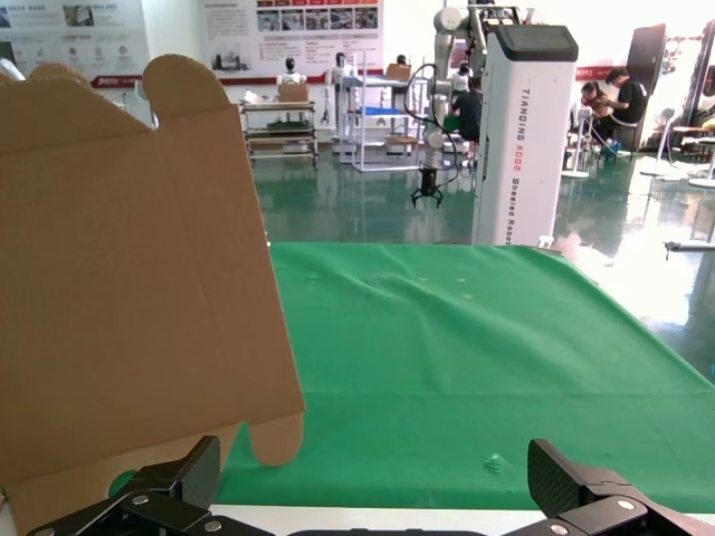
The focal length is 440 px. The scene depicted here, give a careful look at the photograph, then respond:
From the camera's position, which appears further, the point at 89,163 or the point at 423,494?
the point at 423,494

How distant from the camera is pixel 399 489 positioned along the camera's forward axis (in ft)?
1.050

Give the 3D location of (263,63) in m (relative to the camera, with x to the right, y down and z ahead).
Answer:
(-1.144, -2.459, 5.153)

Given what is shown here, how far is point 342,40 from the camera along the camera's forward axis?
16.359 feet

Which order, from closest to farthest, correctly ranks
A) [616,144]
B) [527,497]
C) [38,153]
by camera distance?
[38,153]
[527,497]
[616,144]

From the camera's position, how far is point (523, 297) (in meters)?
0.661

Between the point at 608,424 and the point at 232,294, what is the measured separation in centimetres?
34.6

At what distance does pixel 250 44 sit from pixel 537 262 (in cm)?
529.5

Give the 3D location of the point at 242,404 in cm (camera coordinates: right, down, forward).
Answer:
(-8.8, 10.1, 32.9)

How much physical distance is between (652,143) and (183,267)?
587.2cm

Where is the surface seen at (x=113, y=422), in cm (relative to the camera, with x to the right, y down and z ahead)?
(-17.8, 11.0, 31.3)

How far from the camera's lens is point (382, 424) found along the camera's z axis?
1.270 feet

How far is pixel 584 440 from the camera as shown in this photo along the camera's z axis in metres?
0.371

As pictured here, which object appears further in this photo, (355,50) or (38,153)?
(355,50)

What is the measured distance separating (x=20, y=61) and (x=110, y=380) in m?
7.066

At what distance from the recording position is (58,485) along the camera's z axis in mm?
314

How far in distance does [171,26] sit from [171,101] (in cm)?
599.2

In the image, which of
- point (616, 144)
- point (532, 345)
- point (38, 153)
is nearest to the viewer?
point (38, 153)

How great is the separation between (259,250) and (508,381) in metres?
0.303

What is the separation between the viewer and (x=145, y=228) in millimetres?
273

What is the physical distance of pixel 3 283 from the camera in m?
0.265

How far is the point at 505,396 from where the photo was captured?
42.9 cm

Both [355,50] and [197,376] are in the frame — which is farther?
[355,50]
